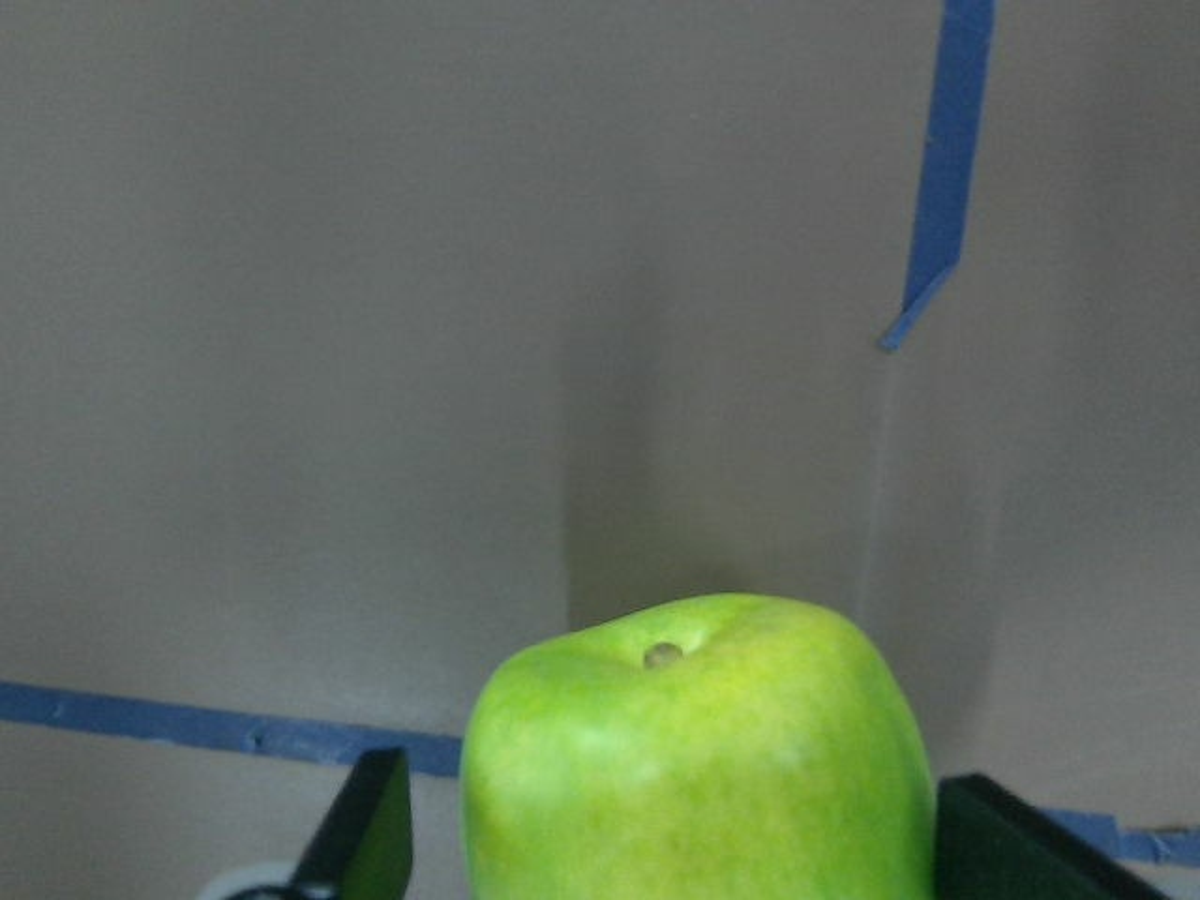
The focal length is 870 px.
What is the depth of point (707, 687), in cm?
13.9
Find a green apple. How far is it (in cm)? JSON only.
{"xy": [702, 749], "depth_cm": 13.1}
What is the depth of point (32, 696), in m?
0.209
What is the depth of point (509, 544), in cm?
19.2
